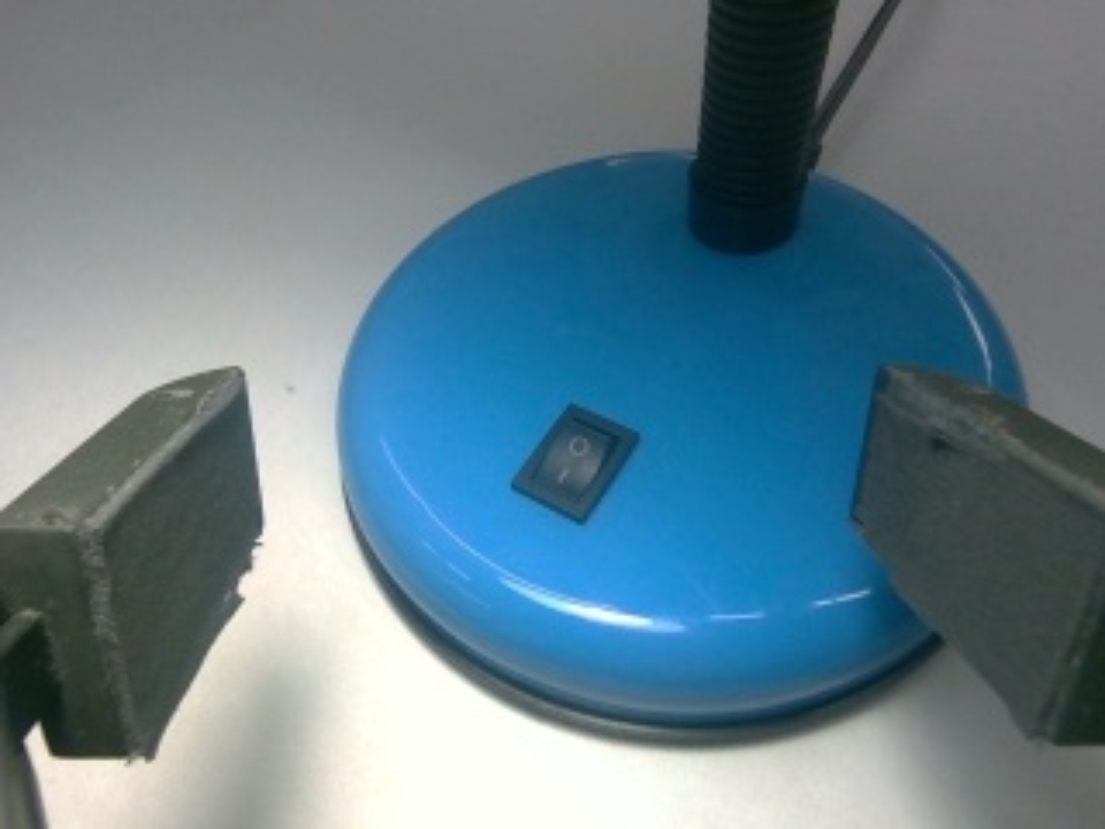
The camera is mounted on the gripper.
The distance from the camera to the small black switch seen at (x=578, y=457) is 5 inches.
